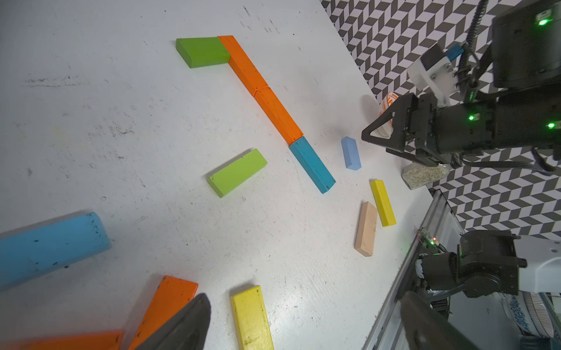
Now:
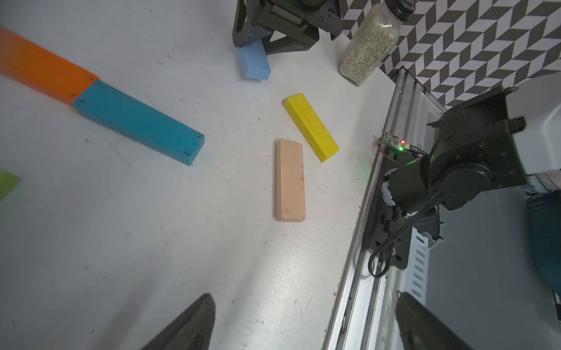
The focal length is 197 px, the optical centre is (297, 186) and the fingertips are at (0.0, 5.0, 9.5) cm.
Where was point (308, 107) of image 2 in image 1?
[384, 189]
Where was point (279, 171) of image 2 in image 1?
[363, 219]
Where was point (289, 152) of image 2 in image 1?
[371, 211]
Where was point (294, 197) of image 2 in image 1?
[368, 239]
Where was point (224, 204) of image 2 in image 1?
[332, 223]
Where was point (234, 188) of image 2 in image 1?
[338, 217]
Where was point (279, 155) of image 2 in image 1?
[365, 210]
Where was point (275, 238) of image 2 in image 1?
[351, 258]
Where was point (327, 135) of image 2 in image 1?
[391, 211]
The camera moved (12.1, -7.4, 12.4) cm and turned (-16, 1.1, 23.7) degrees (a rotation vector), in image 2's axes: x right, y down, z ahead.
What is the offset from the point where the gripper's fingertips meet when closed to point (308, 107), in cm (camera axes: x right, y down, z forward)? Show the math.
Same point in image 1: (384, 189)
Lens distortion: small
Corrected for the turn = (384, 189) rotated by (16, -1.1, -23.7) degrees = (367, 97)
Parallax in x = 367 − 308 = 59 px
Pixels from centre = 367 − 297 = 70 px
Depth = (focal length × move right − pixels from centre × move ahead) / parallax = (197 × 12.1 − 70 × 12.4) / 59 = (2383.7 − 868) / 59 = 1515.7 / 59 = 25.7 cm
Right of the camera ≈ 1.5 cm
Down from the camera ≈ -9.7 cm
From the fingertips = (right, down, depth) − fingertips = (1.5, -9.7, 25.7) − (0.0, 5.0, 9.5) = (1.5, -14.7, 16.2) cm
Would closing now pinch that exact spot? no
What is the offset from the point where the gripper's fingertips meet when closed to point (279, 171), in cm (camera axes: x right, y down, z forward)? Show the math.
Same point in image 1: (363, 219)
Lens distortion: small
Corrected for the turn = (363, 219) rotated by (16, -1.1, -23.7) degrees = (356, 136)
Parallax in x = 356 − 279 = 77 px
Pixels from centre = 356 − 297 = 59 px
Depth = (focal length × move right − pixels from centre × move ahead) / parallax = (197 × 12.1 − 59 × 12.4) / 77 = (2383.7 − 731.6) / 77 = 1652.1 / 77 = 21.5 cm
Right of the camera = (x − centre x) × depth / focal length = (279 − 297) × 21.5 / 197 = -2.0 cm
Down from the camera = (y − centre y) × depth / focal length = (171 − 186) × 21.5 / 197 = -1.6 cm
From the fingertips = (right, down, depth) − fingertips = (-2.0, -1.6, 21.5) − (0.0, 5.0, 9.5) = (-2.0, -6.6, 12.0) cm
Would closing now pinch that exact spot? no
